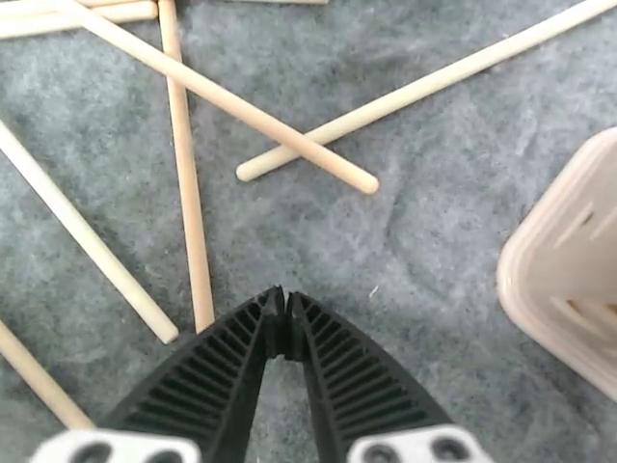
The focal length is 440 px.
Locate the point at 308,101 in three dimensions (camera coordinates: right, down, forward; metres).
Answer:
(0.001, -0.042, 0.145)

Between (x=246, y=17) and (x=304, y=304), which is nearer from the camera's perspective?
(x=304, y=304)

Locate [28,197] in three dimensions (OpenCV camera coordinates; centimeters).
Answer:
(-9.2, -1.0, 14.7)

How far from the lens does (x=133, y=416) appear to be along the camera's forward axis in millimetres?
83

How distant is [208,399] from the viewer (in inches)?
3.49

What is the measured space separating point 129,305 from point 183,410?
0.207 feet

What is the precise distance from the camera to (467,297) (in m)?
0.13

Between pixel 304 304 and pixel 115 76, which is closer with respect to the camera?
pixel 304 304

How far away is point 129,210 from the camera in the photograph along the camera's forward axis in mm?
144

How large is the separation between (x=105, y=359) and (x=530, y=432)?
12.8cm

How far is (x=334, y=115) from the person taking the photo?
0.473 ft

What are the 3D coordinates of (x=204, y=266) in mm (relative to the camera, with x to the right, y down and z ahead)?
(-31, 12, 137)

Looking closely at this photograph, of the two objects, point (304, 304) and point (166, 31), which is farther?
point (166, 31)

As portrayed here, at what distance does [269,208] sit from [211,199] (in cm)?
1.9

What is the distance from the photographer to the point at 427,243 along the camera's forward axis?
136 millimetres

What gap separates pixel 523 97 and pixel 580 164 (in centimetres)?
2.7

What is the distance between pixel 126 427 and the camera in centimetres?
8.1

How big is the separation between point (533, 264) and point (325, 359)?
0.240 feet

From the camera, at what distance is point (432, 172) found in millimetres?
139

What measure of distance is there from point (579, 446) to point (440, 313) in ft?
0.17

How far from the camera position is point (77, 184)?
0.15 metres
